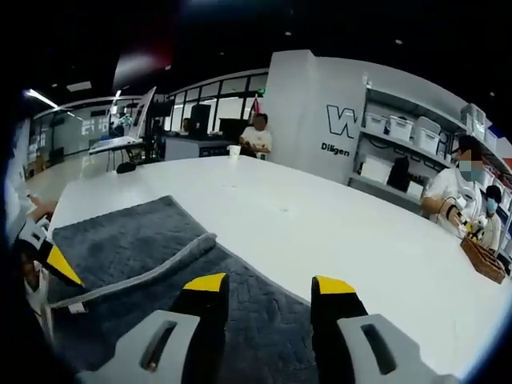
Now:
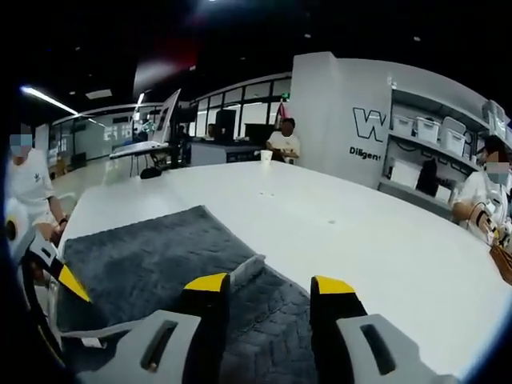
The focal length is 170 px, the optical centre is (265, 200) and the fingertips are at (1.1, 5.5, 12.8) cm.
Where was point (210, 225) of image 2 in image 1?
[174, 211]
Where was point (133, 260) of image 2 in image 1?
[111, 241]
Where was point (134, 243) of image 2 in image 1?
[111, 227]
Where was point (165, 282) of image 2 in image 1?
[136, 256]
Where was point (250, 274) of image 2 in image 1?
[202, 248]
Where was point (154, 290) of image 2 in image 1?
[127, 262]
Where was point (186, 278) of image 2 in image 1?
[152, 253]
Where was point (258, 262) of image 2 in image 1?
[209, 240]
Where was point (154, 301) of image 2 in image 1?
[128, 271]
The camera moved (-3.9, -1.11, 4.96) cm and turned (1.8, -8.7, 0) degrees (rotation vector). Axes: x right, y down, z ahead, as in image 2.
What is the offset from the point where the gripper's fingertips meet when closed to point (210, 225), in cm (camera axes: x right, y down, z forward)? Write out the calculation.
Same point in image 1: (174, 211)
Lens distortion: too large to triangulate
Estimated depth ≈ 30.1 cm
Right of the camera ≈ -10.2 cm
Down from the camera ≈ 4.6 cm
Offset = (right, down, depth) - fingertips = (-10.2, 4.6, 30.1) - (1.1, 5.5, 12.8) = (-11.3, -0.9, 17.3) cm
Between the fingers? no
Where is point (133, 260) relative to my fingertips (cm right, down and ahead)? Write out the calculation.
Same point in image 1: (111, 241)
Lens distortion: too large to triangulate
Estimated depth ≈ 18.0 cm
Right of the camera ≈ -19.3 cm
Down from the camera ≈ 8.8 cm
Offset = (right, down, depth) - fingertips = (-19.3, 8.8, 18.0) - (1.1, 5.5, 12.8) = (-20.4, 3.3, 5.2) cm
Between the fingers? no
